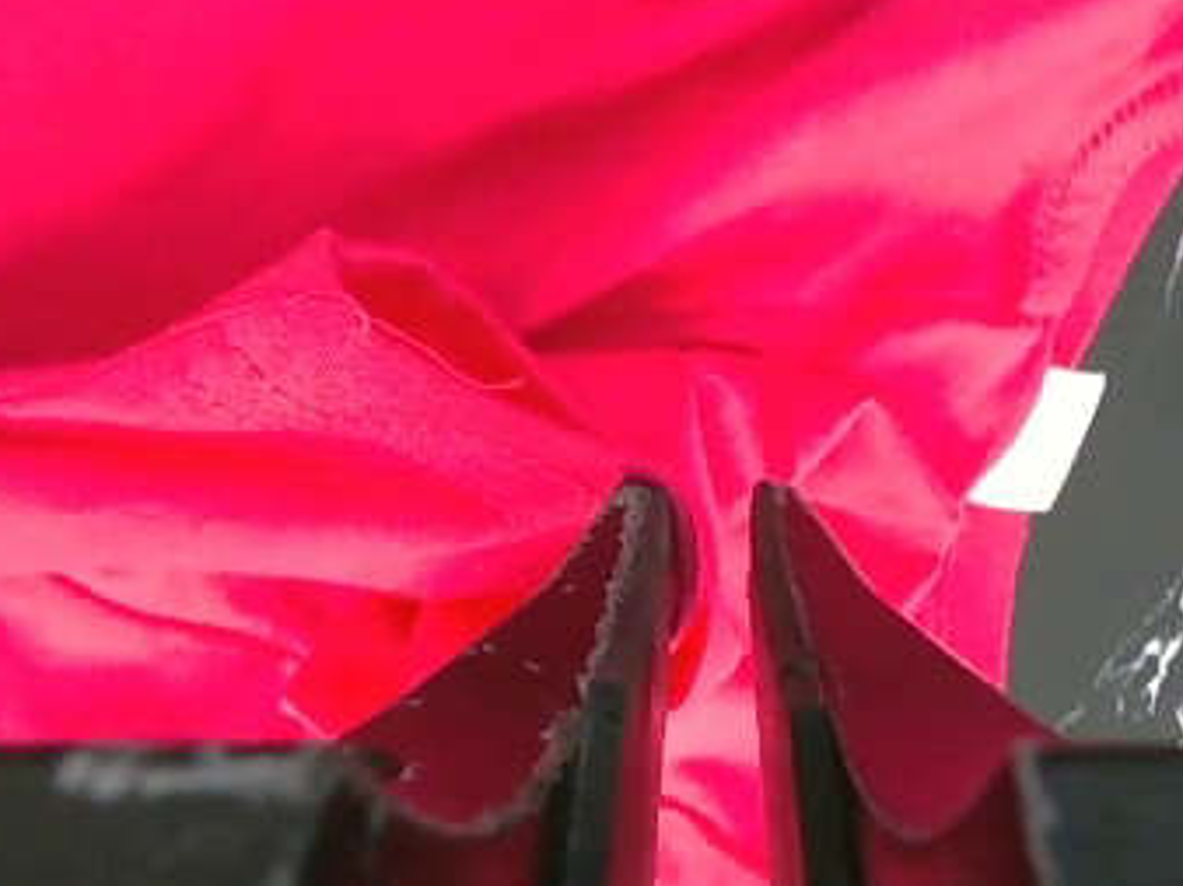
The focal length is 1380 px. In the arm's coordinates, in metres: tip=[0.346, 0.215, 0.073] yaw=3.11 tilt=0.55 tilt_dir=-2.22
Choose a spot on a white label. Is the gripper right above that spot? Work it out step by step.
White label: pixel (1030, 474)
Where the gripper would land: (612, 371)
Gap right in the picture ~ 0.078 m
Gap up in the picture ~ -0.042 m
Picture right, in the arm's axes = (cos(yaw), sin(yaw)) = (cos(3.11), sin(3.11)) = (-1.000, 0.032)
Picture up, in the arm's axes = (-sin(yaw), cos(yaw)) = (-0.032, -1.000)
Move = gap right * picture right + gap up * picture up = 0.078 * (-1.000, 0.032) + (-0.042) * (-0.032, -1.000) = (-0.077, 0.044) m
Goal = tip + move = (0.346, 0.215) + (-0.077, 0.044) = (0.269, 0.259) m
Length of the move = sqrt((-0.077)**2 + 0.044**2) = 0.089 m
Lined up (within 0.02 m)? 0.089 >= 0.02, so no
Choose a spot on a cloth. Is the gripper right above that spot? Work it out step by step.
Cloth: pixel (173, 211)
Where the gripper would land: (612, 371)
Gap right in the picture ~ -0.052 m
Gap up in the picture ~ 0.020 m
Picture right, in the arm's axes = (cos(yaw), sin(yaw)) = (cos(3.11), sin(3.11)) = (-1.000, 0.032)
Picture up, in the arm's axes = (-sin(yaw), cos(yaw)) = (-0.032, -1.000)
Move = gap right * picture right + gap up * picture up = -0.052 * (-1.000, 0.032) + 0.020 * (-0.032, -1.000) = (0.051, -0.022) m
Goal = tip + move = (0.346, 0.215) + (0.051, -0.022) = (0.397, 0.193) m
Length of the move = sqrt(0.051**2 + (-0.022)**2) = 0.056 m
Lined up (within 0.02 m)? 0.056 >= 0.02, so no
